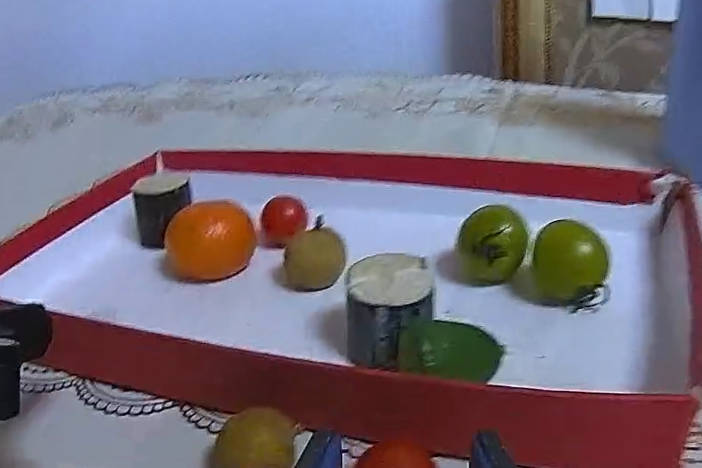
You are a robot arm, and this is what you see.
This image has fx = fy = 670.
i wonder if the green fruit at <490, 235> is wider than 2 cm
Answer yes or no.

Yes

